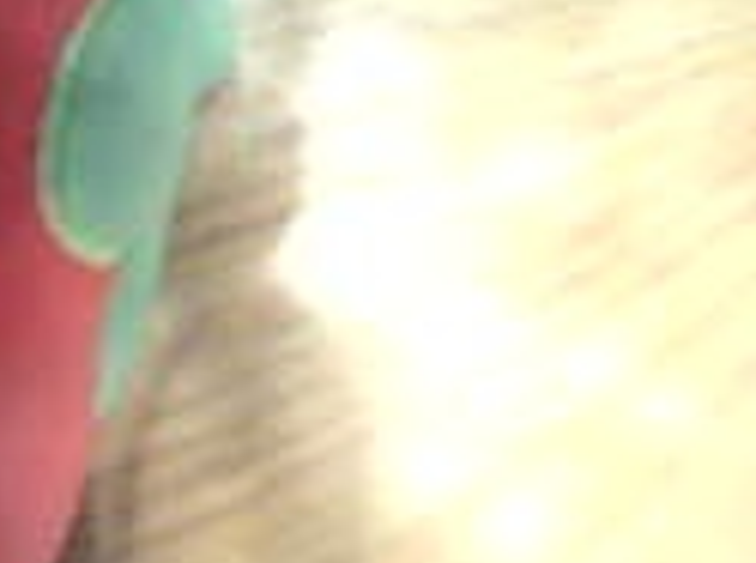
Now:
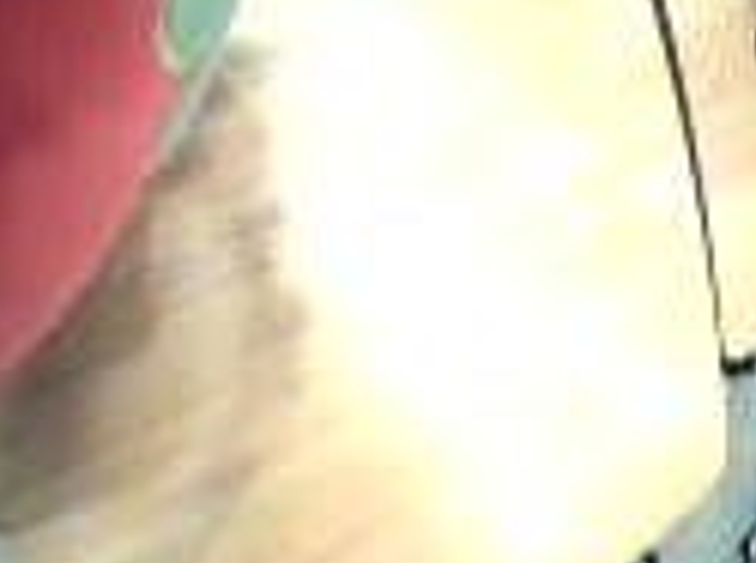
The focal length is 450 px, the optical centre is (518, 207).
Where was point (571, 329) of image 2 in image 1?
out of view
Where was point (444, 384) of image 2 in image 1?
[620, 555]
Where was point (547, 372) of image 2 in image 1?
[726, 500]
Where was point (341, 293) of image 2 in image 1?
[492, 477]
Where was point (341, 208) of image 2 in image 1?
[495, 336]
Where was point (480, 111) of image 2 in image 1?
[690, 150]
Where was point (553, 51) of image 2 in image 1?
out of view
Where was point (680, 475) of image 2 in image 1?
out of view
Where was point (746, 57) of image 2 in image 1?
out of view
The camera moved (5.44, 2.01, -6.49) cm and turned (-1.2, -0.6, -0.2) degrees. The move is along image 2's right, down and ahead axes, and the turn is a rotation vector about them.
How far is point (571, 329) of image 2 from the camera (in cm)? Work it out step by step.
In image 1: out of view, so can't triangulate
Depth ≈ 19.0 cm
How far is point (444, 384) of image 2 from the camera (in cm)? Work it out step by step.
In image 1: (620, 555)
Lens distortion: too large to triangulate
Depth ≈ 16.2 cm
